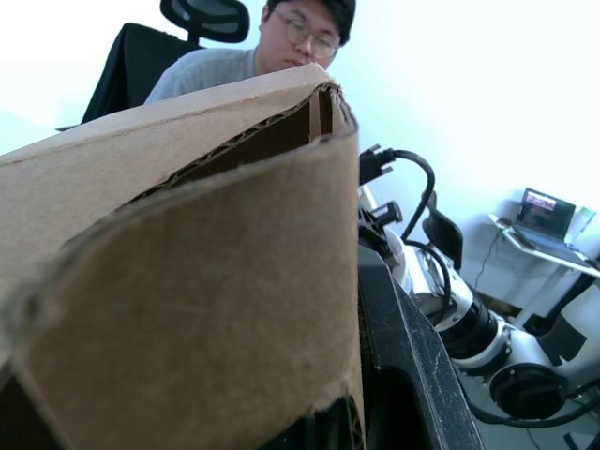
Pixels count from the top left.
depth at the surface at (214, 142) (centimetres) = 7.3
the surface at (178, 145) depth (centimetres) = 7.6
the surface at (282, 111) distance from the surface at (522, 403) (centimetres) = 40.2
further back: the surface at (522, 403) or the surface at (421, 322) = surface at (522, 403)
camera depth of the surface at (284, 53) (centimetres) = 80.4
far object the surface at (282, 111) vs the surface at (489, 375) = surface at (489, 375)
